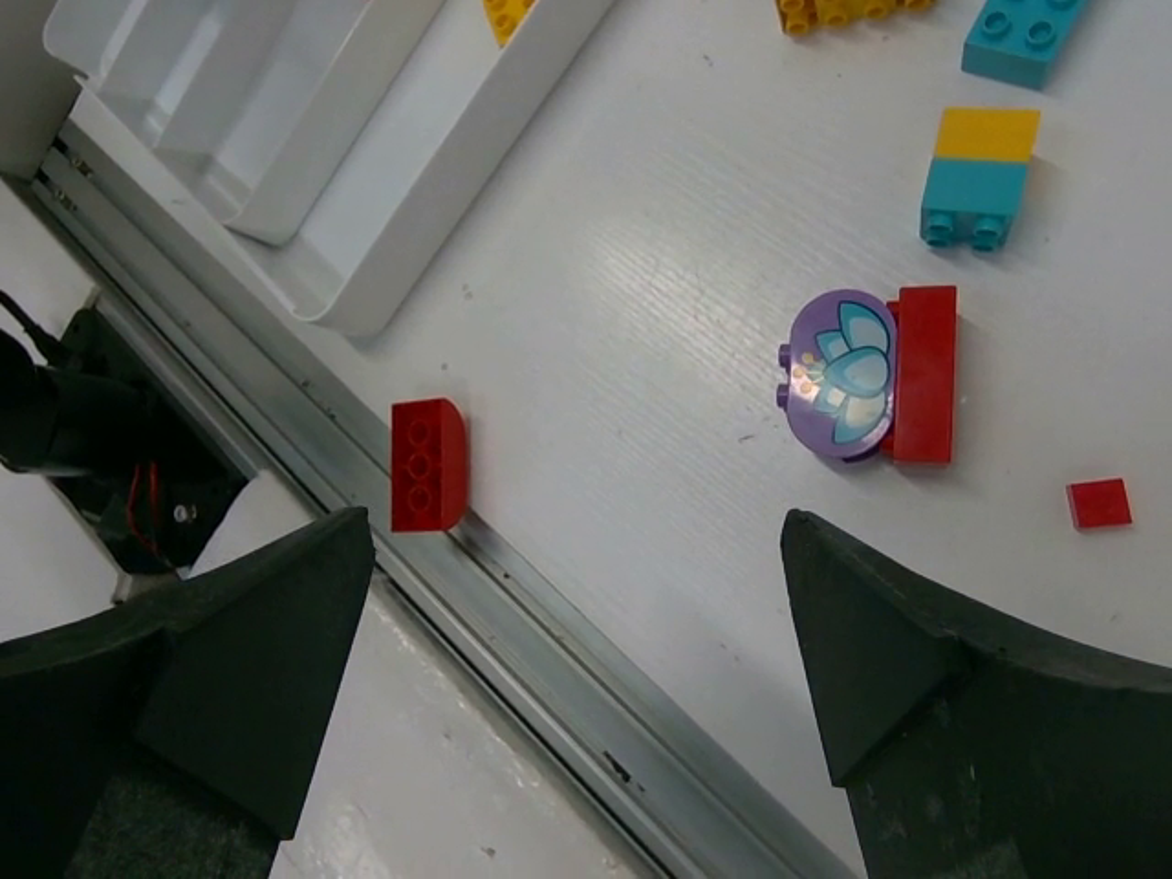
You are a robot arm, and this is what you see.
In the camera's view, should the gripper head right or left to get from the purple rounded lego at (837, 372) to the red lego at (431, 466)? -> Left
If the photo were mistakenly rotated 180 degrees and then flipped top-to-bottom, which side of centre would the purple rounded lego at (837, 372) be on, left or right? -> Left
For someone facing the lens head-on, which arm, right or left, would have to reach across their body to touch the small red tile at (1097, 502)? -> Right
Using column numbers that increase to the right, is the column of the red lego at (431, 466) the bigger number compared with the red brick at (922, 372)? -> No
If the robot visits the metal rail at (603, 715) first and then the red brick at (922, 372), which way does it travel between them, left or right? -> Right
